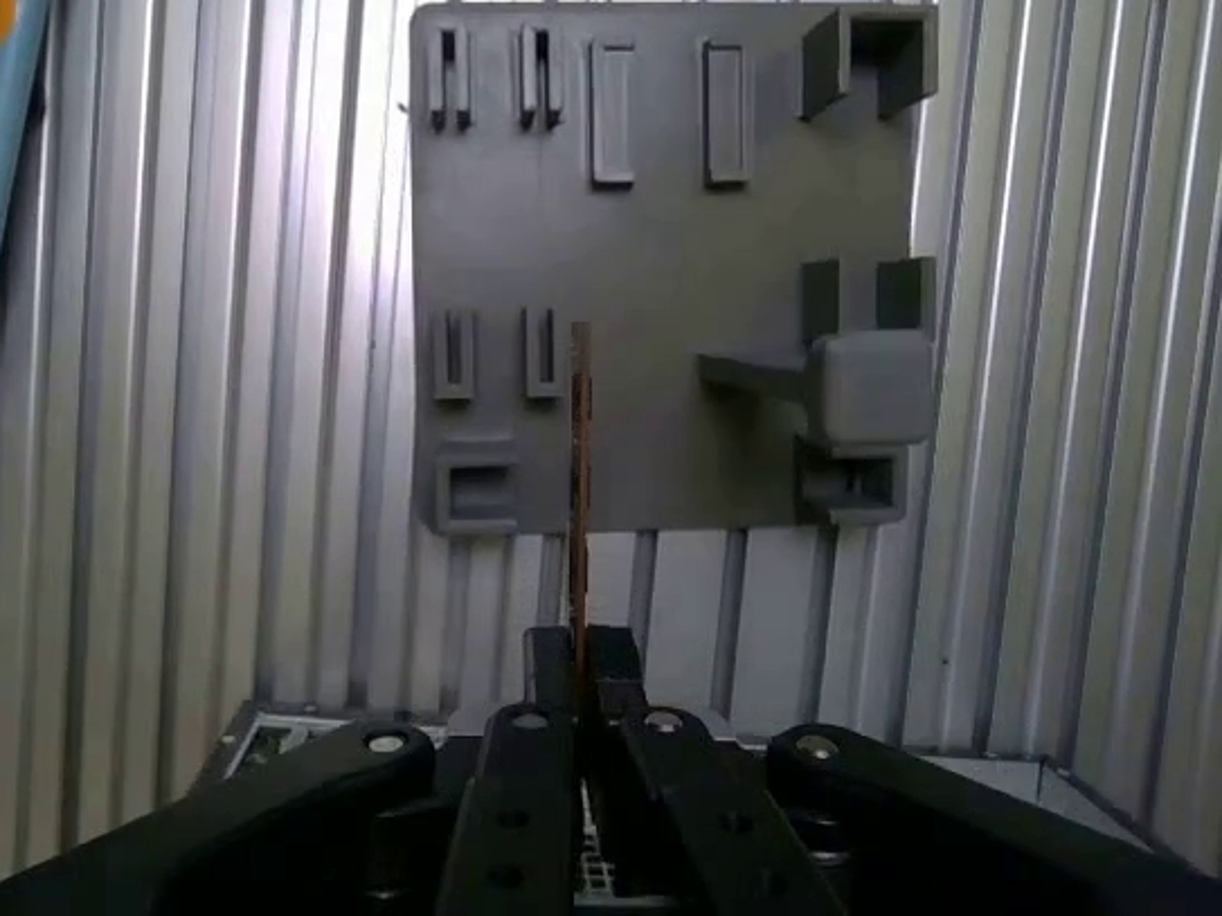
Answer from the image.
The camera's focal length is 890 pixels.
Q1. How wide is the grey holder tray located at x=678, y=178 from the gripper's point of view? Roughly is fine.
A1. Approximately 20cm.

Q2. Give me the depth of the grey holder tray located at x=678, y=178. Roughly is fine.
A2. Maybe 36cm.

